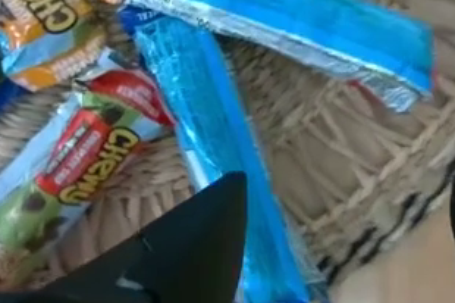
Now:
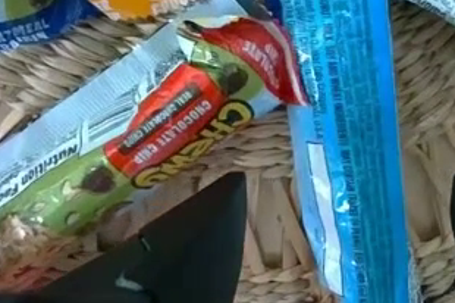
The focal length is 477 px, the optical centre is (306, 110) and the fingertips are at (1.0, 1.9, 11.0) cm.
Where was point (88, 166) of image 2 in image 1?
[25, 194]
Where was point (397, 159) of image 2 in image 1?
[254, 151]
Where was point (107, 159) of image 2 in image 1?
[37, 186]
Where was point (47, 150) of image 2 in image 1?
[4, 193]
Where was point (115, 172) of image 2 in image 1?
[43, 194]
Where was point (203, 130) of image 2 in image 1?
[100, 152]
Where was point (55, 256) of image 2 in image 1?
[18, 268]
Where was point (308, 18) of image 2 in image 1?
[162, 61]
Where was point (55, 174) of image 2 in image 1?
[6, 206]
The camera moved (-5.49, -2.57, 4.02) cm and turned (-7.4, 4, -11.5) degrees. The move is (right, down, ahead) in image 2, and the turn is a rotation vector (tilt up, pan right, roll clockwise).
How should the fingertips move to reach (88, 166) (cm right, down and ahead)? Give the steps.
In image 1: (25, 194)
Lens distortion: small
Corrected for the turn = (25, 194) rotated by (7.4, -4, 11.5) degrees = (-25, 71)
Shift in x = -25 − 88 = -113 px
Pixels from centre = -25 − 306 = -331 px
Depth = (focal length × move right − pixels from centre × move ahead) ÷ shift = (477 × (-5.49) − (-331) × 4.02) ÷ (-113) = (-2618.73 − (-1330.62)) ÷ (-113) = -1288.11 ÷ (-113) = 11.4 cm
Right of the camera = (x − centre x) × depth ÷ focal length = (88 − 306) × 11.4 ÷ 477 = -5.2 cm
Down from the camera = (y − centre y) × depth ÷ focal length = (166 − 110) × 11.4 ÷ 477 = 1.3 cm
From the fingertips = (right, down, depth) − fingertips = (-5.2, 1.3, 11.4) − (1.0, 1.9, 11.0) = (-6.2, -0.6, 0.4) cm
Is that point where the fingertips would close? no
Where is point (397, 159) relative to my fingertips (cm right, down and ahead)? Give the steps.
In image 1: (254, 151)
Lens distortion: small
Corrected for the turn = (254, 151) rotated by (7.4, -4, 11.5) degrees = (219, 75)
Shift in x = 219 − 397 = -178 px
Pixels from centre = 219 − 306 = -87 px
Depth = (focal length × move right − pixels from centre × move ahead) ÷ shift = (477 × (-5.49) − (-87) × 4.02) ÷ (-178) = (-2618.73 − (-349.74)) ÷ (-178) = -2268.99 ÷ (-178) = 12.7 cm
Right of the camera = (x − centre x) × depth ÷ focal length = (397 − 306) × 12.7 ÷ 477 = 2.4 cm
Down from the camera = (y − centre y) × depth ÷ focal length = (159 − 110) × 12.7 ÷ 477 = 1.3 cm
From the fingertips = (right, down, depth) − fingertips = (2.4, 1.3, 12.7) − (1.0, 1.9, 11.0) = (1.4, -0.6, 1.7) cm
Is that point where the fingertips would close? no
